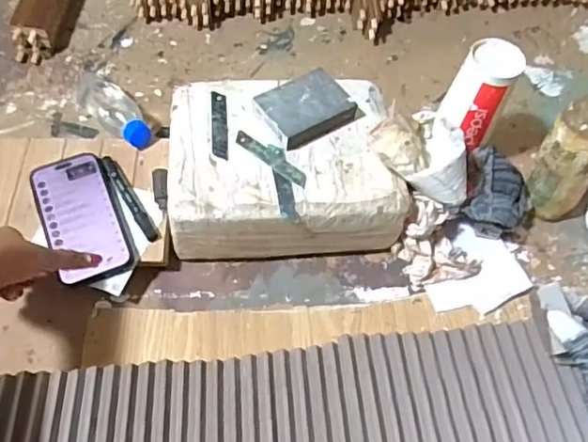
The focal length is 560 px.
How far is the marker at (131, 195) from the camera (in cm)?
63.8
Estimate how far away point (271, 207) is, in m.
0.612
